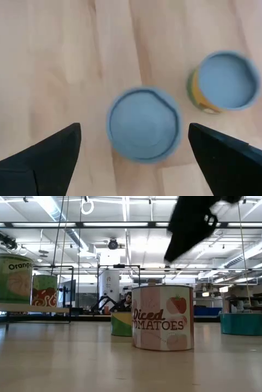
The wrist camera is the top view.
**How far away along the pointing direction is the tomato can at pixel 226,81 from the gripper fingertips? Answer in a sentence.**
Along the gripper's pointing direction, the tomato can at pixel 226,81 lies ahead of the fingertips by 8.2 centimeters.

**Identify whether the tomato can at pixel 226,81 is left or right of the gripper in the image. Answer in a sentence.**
The side of the gripper that the tomato can at pixel 226,81 is on is the right.

